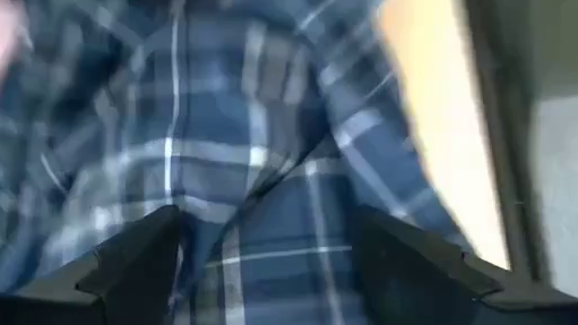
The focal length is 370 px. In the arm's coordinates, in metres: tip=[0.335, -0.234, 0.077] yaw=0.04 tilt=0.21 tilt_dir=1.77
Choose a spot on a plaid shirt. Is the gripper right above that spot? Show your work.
Plaid shirt: at (246, 135)
Spot straight below the gripper: (270, 223)
Offset right in the image ≈ -0.008 m
Offset up in the image ≈ 0.026 m
Image right, in the arm's axes = (cos(yaw), sin(yaw)) = (cos(0.04), sin(0.04)) = (0.999, 0.040)
Image up, in the arm's axes = (-sin(yaw), cos(yaw)) = (-0.040, 0.999)
Move = offset right · image right + offset up · image up = -0.008 · (0.999, 0.040) + 0.026 · (-0.040, 0.999) = (-0.009, 0.026) m
New position = tip + move = (0.335, -0.234) + (-0.009, 0.026) = (0.326, -0.208) m
Length of the move = √((-0.009)² + 0.026²) = 0.028 m
Lined up (within 0.02 m)? 0.028 ≥ 0.02, so no
